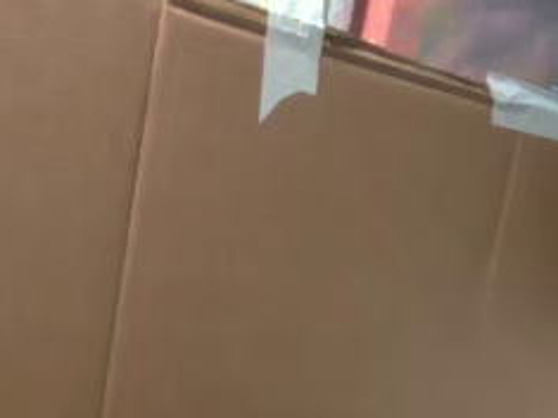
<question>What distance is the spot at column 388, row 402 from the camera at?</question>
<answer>Around 26.6 inches.</answer>
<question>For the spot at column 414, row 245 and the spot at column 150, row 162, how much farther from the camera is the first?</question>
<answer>Around 5.7 inches.</answer>
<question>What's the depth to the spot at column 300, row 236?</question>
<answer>Around 23.3 inches.</answer>
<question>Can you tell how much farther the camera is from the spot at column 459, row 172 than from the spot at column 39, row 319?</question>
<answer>Around 7.6 inches.</answer>
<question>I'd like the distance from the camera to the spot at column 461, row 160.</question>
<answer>Around 26.8 inches.</answer>
